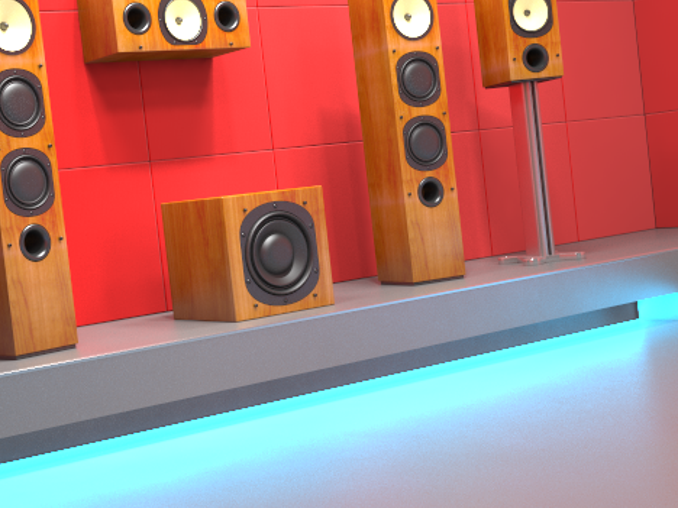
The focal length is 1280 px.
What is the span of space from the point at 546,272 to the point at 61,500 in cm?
196

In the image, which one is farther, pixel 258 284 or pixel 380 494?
pixel 258 284

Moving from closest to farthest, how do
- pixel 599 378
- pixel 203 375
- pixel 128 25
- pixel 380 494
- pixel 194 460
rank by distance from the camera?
1. pixel 380 494
2. pixel 194 460
3. pixel 203 375
4. pixel 599 378
5. pixel 128 25

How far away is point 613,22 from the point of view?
18.4ft

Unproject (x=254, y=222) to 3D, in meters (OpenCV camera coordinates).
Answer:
(-0.24, -0.09, 3.69)

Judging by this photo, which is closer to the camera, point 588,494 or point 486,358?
point 588,494

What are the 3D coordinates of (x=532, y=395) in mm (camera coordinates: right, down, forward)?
(505, 373, 3437)

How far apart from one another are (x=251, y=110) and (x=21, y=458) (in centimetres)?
165

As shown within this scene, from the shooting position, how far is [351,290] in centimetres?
430

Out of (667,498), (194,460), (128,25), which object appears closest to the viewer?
(667,498)

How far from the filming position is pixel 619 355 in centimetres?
396

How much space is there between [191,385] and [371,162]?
4.22ft

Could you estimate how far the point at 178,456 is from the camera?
122 inches

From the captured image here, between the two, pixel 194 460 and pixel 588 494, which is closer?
pixel 588 494

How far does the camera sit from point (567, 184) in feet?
17.7

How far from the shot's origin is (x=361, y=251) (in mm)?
4726

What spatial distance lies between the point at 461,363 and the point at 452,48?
1.47 metres

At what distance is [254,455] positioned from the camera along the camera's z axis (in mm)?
3027

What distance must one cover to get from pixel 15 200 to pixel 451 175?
156 cm

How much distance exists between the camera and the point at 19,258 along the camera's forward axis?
10.8 feet

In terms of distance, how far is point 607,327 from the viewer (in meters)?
4.59

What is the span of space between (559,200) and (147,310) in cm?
199

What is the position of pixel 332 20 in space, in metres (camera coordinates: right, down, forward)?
(-0.03, -0.85, 4.67)
